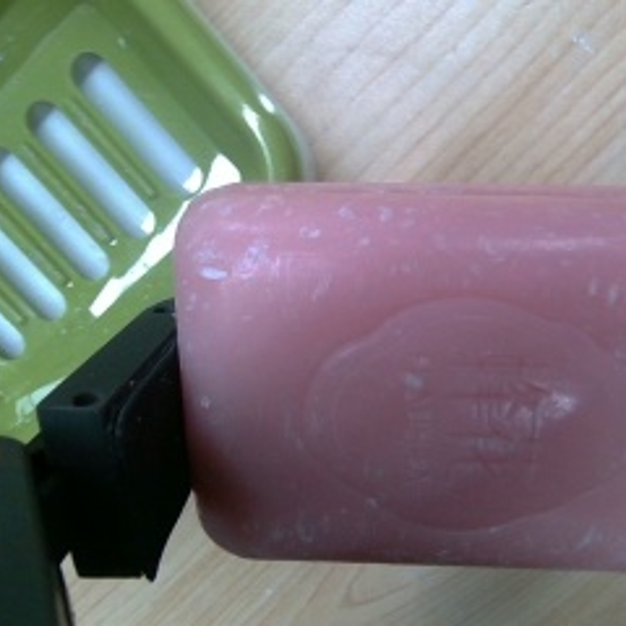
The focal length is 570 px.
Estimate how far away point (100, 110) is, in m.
0.14
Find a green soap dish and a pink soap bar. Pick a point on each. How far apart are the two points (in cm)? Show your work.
Green soap dish: pixel (50, 116), depth ≈ 14.3 cm
Pink soap bar: pixel (481, 358), depth ≈ 6.5 cm
Gap across the image ≈ 11.2 cm
Depth gap = 14.3 - 6.5 = 7.8 cm
Straight-line distance = sqrt(gap across the image^2 + depth gap^2) = sqrt(11.2^2 + 7.8^2) = 13.6 cm
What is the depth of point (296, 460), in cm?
7.1
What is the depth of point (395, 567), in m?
0.18
